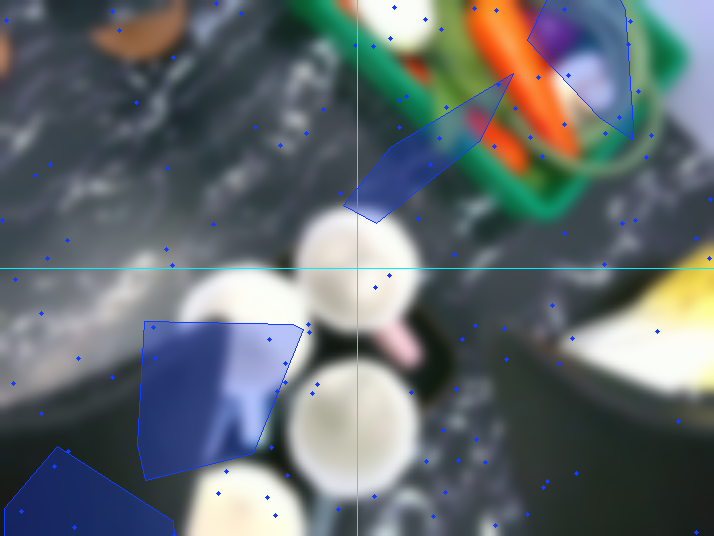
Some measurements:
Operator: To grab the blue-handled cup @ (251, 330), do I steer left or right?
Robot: Left.
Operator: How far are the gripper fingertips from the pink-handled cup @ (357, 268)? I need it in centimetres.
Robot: About 18.3 cm.
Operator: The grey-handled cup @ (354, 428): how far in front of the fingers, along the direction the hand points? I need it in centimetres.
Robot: About 3.1 cm.
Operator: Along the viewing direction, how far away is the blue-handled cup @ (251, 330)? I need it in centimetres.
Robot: About 28.3 cm.
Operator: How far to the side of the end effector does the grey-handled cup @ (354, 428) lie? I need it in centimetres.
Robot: Left by 0.3 cm.
